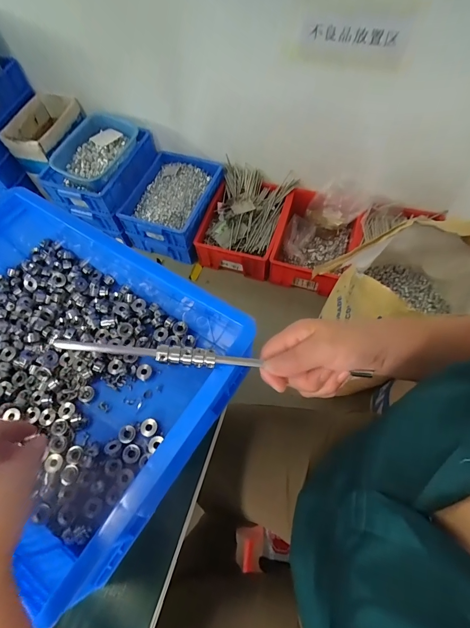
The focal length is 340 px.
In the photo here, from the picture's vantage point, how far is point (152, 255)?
154.8 cm

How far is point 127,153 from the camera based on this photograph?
4.889 feet

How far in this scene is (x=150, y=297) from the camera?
46.1cm

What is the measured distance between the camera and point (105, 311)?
46.4 cm

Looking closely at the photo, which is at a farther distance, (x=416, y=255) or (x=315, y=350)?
(x=416, y=255)

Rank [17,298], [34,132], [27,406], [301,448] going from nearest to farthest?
1. [27,406]
2. [17,298]
3. [301,448]
4. [34,132]

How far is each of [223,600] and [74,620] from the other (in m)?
0.275

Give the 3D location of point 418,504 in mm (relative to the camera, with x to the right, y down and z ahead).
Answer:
(108, 112, 199)

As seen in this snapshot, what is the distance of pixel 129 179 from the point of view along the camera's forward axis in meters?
1.476

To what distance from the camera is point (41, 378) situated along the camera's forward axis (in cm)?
42.0

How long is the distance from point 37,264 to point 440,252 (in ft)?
2.974

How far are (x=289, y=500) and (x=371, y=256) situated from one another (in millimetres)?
505

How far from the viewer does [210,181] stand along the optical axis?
1.556m

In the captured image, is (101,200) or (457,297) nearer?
(457,297)

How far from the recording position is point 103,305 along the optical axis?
1.534 ft

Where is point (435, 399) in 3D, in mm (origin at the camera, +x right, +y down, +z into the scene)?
(153, 65, 256)

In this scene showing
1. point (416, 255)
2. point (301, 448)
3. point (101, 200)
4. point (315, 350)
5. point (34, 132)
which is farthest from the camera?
point (34, 132)

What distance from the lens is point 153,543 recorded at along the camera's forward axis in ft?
1.176

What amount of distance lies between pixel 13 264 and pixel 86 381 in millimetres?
238

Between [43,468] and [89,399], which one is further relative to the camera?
[89,399]

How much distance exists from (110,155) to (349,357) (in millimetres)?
1513

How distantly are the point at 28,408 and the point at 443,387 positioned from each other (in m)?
0.442

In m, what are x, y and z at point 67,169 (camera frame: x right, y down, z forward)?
(-0.713, -0.614, 1.430)
